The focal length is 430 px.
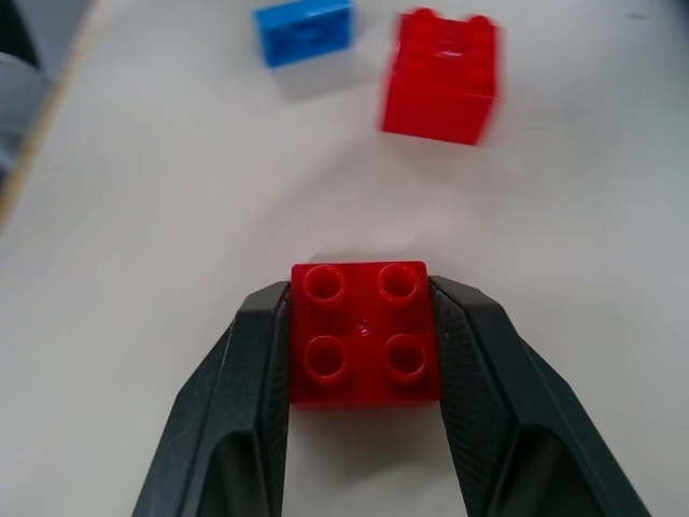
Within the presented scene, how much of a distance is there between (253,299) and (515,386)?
0.049m

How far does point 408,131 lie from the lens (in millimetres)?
134

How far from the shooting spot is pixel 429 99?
12.2cm

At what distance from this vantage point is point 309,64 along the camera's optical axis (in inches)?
6.00

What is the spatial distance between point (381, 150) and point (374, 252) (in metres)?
0.037

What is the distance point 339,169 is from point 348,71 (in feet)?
0.145

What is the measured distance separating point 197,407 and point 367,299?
0.141 ft

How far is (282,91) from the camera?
14.6 cm

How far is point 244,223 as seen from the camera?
0.119 metres

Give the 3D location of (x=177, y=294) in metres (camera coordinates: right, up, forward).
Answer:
(-0.041, -0.010, 0.109)

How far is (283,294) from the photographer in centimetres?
8.7

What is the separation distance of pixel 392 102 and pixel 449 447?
0.094 meters

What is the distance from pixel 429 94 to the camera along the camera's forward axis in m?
0.120

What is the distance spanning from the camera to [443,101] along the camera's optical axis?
0.398 feet

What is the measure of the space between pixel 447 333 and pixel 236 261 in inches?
2.32

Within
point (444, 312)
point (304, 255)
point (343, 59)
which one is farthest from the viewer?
point (343, 59)

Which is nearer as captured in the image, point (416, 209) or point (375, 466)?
point (375, 466)

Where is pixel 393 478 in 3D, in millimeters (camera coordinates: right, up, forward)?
(11, -45, 86)

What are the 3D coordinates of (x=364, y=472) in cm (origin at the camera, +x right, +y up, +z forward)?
(0.5, -4.4, 8.7)

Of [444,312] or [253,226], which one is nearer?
[444,312]

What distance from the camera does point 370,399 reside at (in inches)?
3.30

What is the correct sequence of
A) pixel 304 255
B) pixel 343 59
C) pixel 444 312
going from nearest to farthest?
pixel 444 312 → pixel 304 255 → pixel 343 59

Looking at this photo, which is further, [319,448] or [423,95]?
[423,95]
